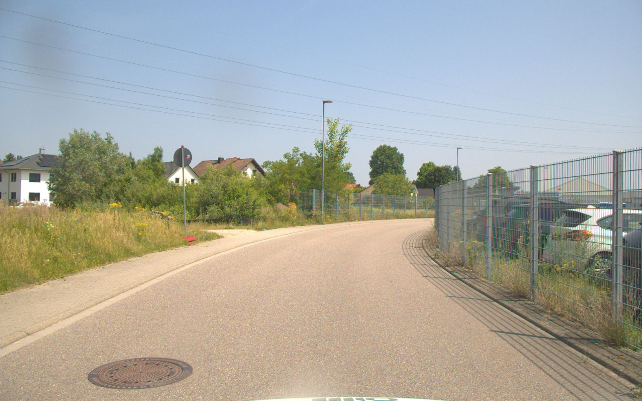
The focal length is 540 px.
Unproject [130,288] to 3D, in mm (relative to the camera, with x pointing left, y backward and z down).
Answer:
(3116, -8580, 1376)

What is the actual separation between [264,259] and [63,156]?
169 feet

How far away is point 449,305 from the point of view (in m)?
8.11

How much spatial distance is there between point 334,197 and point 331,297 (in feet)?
92.2

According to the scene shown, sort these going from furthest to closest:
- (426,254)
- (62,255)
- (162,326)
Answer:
1. (426,254)
2. (62,255)
3. (162,326)

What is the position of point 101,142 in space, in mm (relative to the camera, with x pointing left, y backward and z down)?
(23210, -55818, -5426)

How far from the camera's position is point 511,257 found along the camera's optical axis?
9787 millimetres

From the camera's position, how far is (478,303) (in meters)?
8.40

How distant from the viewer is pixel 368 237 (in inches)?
891

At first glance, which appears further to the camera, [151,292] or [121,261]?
[121,261]

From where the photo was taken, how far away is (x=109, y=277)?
31.1 ft

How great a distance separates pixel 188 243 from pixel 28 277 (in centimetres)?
805

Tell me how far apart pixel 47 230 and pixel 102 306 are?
455 cm

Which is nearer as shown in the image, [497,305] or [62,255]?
[497,305]

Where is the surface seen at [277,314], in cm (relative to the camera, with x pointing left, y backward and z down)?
(64, -701, 146)

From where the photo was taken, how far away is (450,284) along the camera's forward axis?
10293mm

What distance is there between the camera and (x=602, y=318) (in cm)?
606

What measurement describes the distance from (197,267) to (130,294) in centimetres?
336

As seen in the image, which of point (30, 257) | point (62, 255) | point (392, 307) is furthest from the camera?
point (62, 255)

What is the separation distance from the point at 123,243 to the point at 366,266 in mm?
5859

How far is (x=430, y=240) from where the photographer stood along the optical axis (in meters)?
21.3

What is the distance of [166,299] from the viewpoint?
7.97 m

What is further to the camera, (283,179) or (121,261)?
(283,179)
